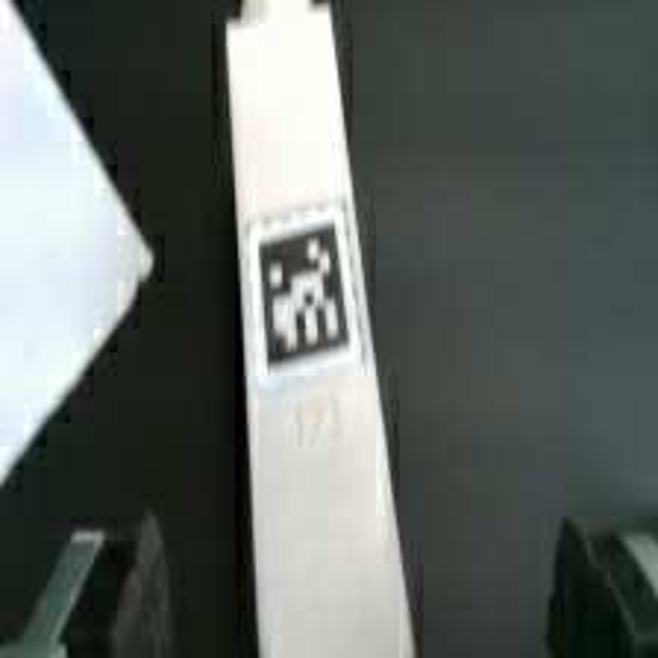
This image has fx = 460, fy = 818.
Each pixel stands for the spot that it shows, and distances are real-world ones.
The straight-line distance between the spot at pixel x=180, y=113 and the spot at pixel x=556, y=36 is 13.8cm.
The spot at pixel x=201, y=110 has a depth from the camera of 16.2cm.
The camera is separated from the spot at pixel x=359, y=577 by 9.4cm.
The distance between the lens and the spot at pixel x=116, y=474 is 13.0cm.
